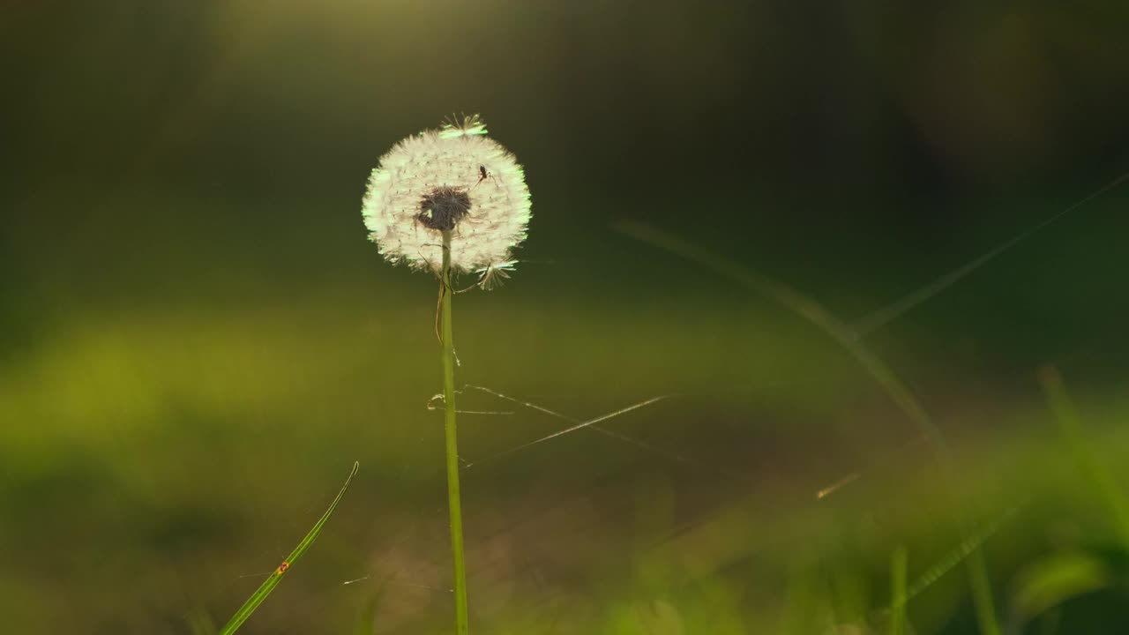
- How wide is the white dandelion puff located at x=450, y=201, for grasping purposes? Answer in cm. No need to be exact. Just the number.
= 4
